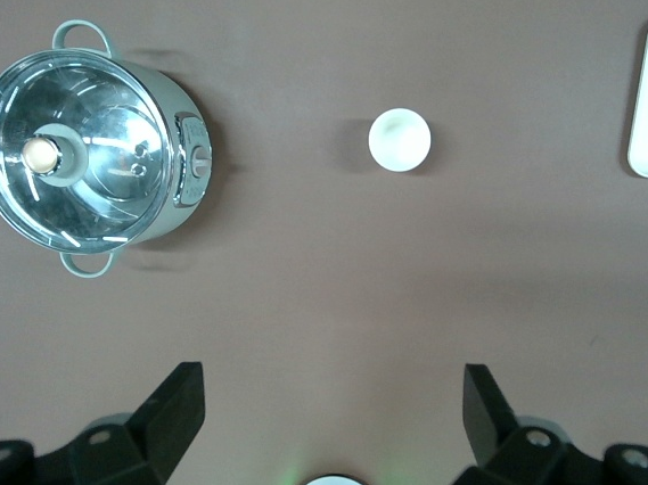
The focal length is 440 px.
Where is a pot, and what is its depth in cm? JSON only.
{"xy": [103, 145], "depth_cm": 59.0}
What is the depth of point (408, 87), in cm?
61.9
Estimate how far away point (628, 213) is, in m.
0.631
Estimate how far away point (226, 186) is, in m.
0.652
